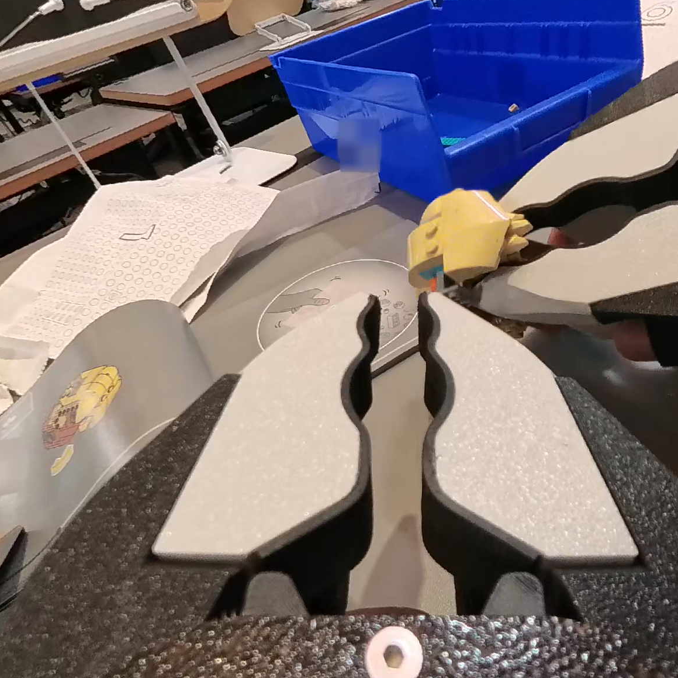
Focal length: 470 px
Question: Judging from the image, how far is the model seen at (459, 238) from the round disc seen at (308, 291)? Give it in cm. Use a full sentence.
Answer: The direct distance between the model seen at (459, 238) and the round disc seen at (308, 291) works out to 17.9 centimeters.

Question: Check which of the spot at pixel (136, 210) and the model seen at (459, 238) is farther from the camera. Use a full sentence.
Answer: Between the spot at pixel (136, 210) and the model seen at (459, 238), the more distant from the lens is the spot at pixel (136, 210).

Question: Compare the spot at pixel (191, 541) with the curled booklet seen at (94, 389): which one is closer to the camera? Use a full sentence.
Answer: Of the spot at pixel (191, 541) and the curled booklet seen at (94, 389), the camera is closer to the spot at pixel (191, 541).

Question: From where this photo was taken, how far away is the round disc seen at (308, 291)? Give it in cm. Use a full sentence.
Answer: Along the camera's viewing axis, the round disc seen at (308, 291) is 33.0 centimeters out.

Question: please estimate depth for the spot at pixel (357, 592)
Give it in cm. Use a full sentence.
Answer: The distance from the camera to the spot at pixel (357, 592) is 17.3 centimeters.

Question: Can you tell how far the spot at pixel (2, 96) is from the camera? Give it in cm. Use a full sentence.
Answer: From the lens, the spot at pixel (2, 96) is about 337.7 centimeters away.

